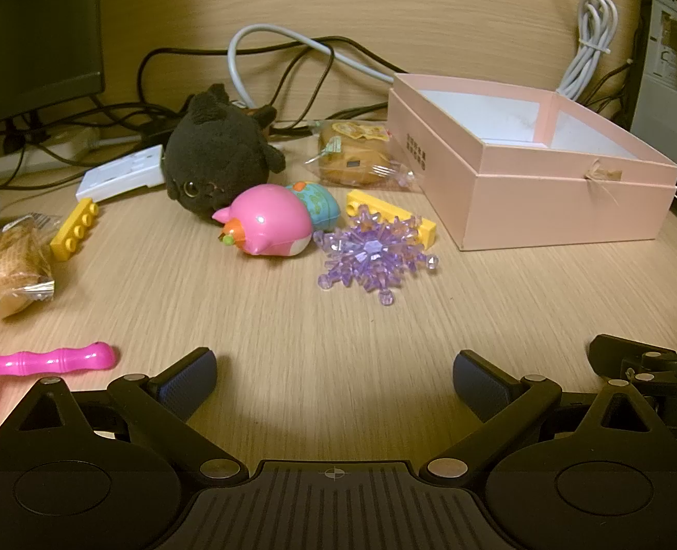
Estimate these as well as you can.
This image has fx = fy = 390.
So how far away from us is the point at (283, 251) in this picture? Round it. I'd estimate 0.22 m.
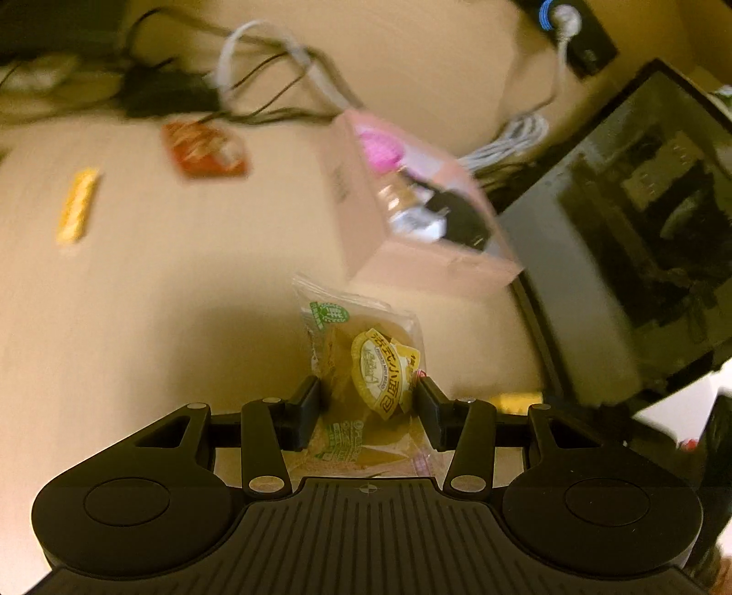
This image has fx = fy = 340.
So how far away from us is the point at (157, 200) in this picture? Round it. I'd estimate 0.22 m.
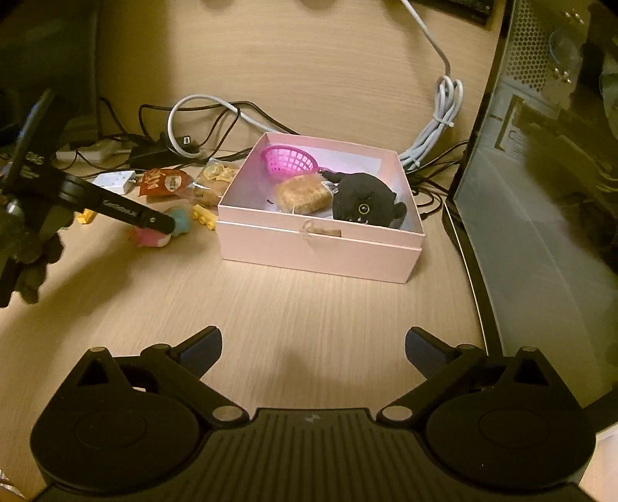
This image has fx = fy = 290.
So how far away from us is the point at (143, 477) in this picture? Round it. I'd estimate 0.03 m.
